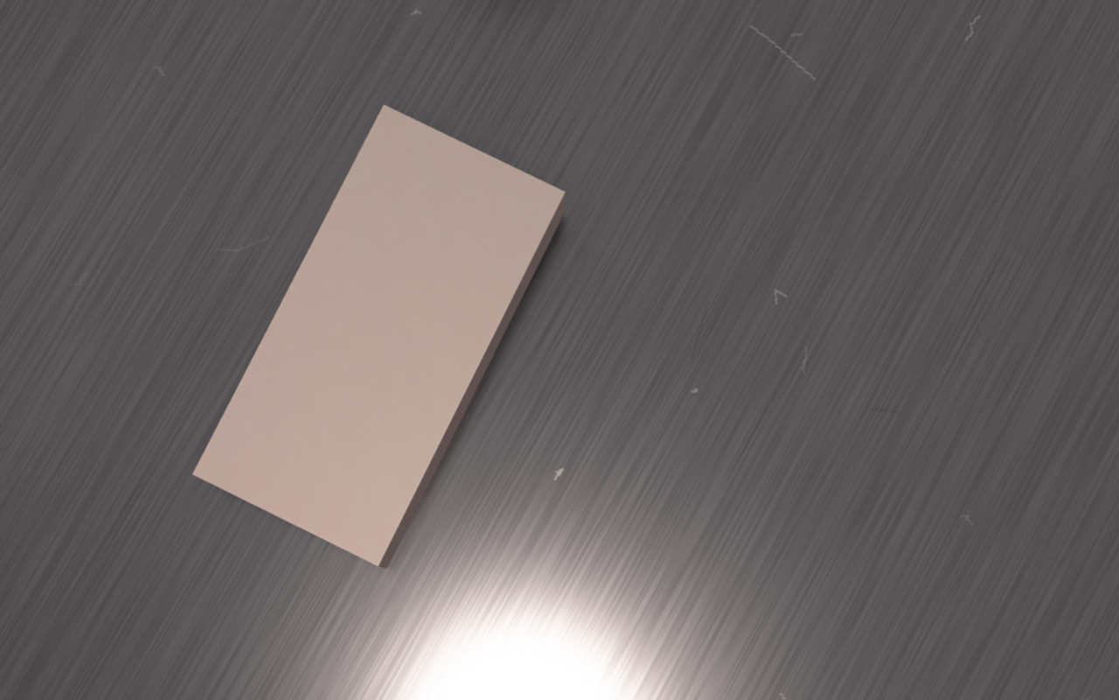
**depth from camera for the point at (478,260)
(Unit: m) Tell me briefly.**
The z-distance from the camera to the point at (478,260) is 0.454 m.

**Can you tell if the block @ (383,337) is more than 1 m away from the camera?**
No

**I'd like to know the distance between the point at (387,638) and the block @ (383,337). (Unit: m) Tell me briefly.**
The distance of the point at (387,638) from the block @ (383,337) is about 0.077 m.

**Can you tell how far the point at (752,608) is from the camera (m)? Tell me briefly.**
The camera sees the point at (752,608) at a depth of 0.468 m.

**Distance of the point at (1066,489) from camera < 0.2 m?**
No

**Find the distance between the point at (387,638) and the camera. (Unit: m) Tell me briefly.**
Looking through the camera, the point at (387,638) is about 0.466 m away.

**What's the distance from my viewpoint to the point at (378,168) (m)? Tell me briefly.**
The point at (378,168) lies at roughly 0.457 m from the camera.

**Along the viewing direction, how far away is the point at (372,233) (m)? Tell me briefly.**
The camera is separated from the point at (372,233) by 0.455 m.

